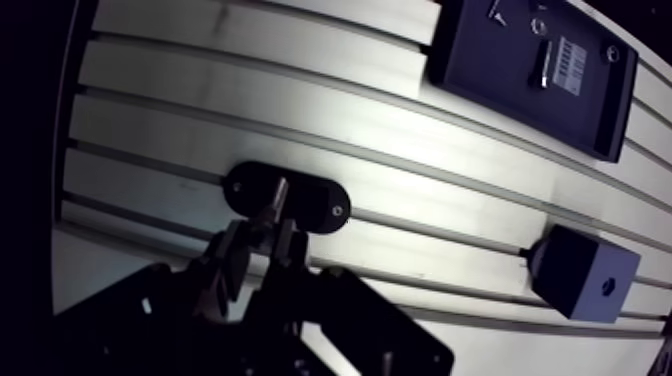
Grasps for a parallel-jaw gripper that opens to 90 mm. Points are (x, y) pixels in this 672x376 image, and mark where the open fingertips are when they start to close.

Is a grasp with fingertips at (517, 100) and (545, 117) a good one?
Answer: No

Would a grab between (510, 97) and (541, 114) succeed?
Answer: No

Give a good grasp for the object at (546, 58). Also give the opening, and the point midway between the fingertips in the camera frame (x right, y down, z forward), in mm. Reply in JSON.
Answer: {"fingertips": [[529, 57], [556, 74]], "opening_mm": 35, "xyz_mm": [194, -122, 297]}

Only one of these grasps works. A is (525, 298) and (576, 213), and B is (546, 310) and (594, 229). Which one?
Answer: B

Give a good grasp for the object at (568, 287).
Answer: [[556, 314], [593, 230]]

